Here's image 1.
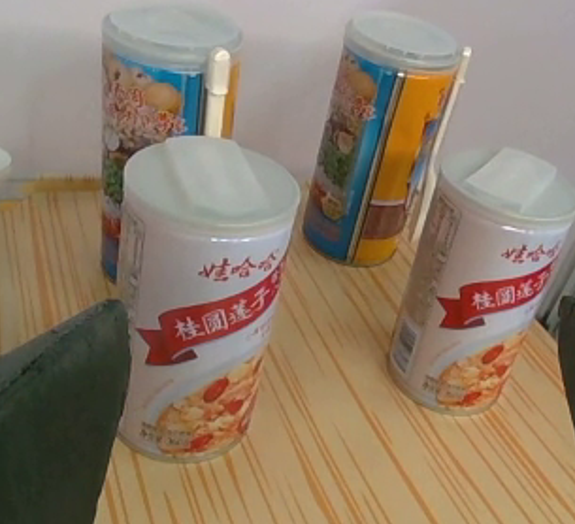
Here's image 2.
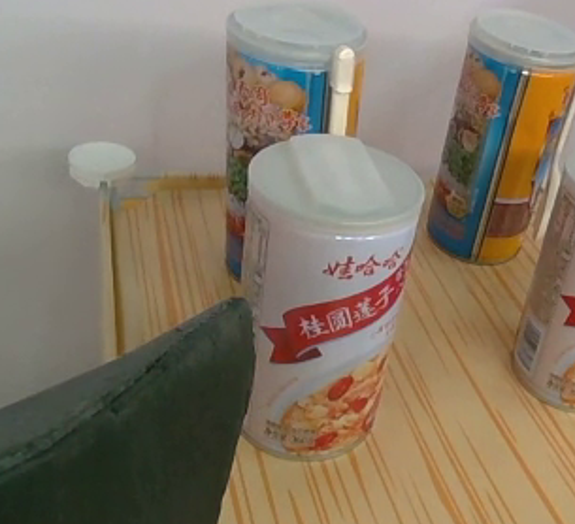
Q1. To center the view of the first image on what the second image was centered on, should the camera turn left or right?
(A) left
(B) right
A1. A

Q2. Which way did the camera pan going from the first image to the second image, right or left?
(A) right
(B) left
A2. B

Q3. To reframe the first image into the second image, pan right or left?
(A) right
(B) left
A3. B

